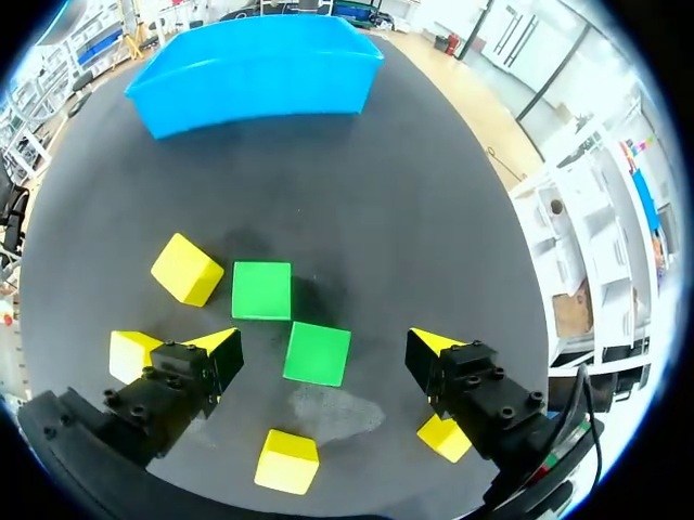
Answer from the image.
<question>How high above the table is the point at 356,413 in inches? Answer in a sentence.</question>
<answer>Its height is 0.0 in.</answer>
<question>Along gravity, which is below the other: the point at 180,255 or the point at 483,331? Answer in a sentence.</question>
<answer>The point at 483,331 is lower.</answer>
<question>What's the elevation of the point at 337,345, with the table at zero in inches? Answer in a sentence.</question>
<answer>Its height is 1.1 in.</answer>
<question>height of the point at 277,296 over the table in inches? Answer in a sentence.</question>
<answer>Its height is 1.1 in.</answer>
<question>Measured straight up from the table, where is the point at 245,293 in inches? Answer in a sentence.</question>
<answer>Its height is 1.1 in.</answer>
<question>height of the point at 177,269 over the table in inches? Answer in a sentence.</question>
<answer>It's 1.1 in up.</answer>
